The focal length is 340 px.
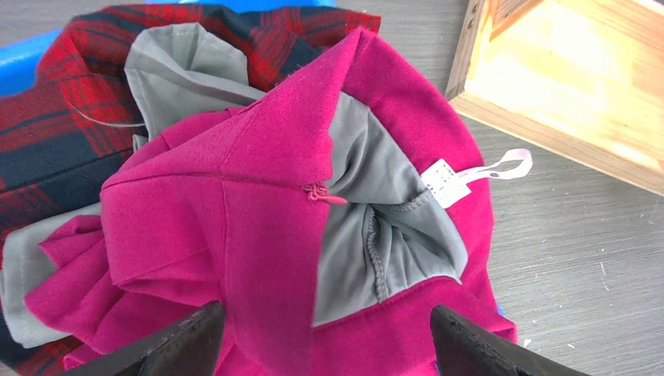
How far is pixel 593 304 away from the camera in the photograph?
1.529 feet

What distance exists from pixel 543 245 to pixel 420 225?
322 mm

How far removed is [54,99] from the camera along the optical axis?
0.670ft

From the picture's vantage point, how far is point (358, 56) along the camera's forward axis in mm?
177

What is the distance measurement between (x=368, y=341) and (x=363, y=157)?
10.7 centimetres

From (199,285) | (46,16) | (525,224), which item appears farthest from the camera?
(525,224)

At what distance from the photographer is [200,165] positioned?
0.458ft

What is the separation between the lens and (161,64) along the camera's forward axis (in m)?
0.234

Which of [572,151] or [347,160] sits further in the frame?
[572,151]

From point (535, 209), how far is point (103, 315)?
0.468m

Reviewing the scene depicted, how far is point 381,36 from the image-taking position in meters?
0.378

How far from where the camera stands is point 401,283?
206 millimetres

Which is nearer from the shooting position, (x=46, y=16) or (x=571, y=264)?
(x=46, y=16)

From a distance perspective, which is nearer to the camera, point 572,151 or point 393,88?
point 393,88

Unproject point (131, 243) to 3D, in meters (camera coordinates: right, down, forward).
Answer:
(-0.099, 0.026, 0.167)

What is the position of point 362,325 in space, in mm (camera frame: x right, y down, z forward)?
(18, 78, 195)

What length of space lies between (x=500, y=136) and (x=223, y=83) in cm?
33.4

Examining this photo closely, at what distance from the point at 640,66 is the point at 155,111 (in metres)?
0.581

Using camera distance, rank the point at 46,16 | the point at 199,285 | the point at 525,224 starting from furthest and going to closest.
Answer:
the point at 525,224
the point at 46,16
the point at 199,285

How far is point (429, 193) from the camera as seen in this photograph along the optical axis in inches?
7.91

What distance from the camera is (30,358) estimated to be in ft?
0.698

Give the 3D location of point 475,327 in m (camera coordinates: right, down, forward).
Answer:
(0.034, 0.032, 0.079)

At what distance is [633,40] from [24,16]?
0.690m
